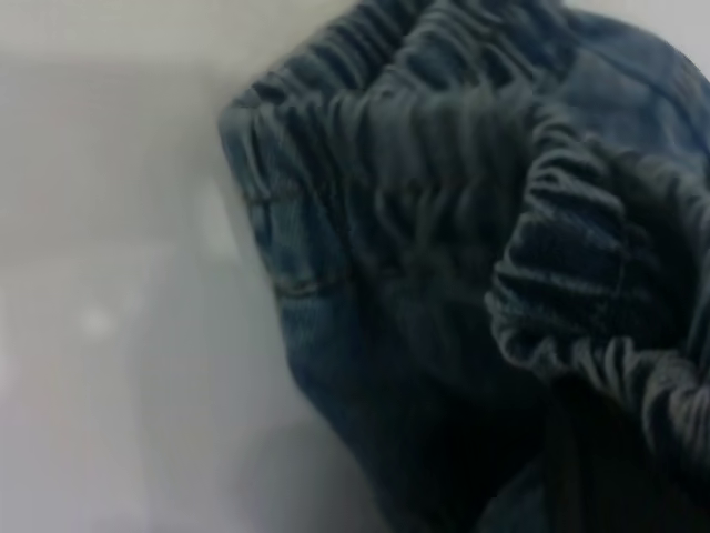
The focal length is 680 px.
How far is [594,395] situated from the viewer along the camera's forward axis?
0.378 feet
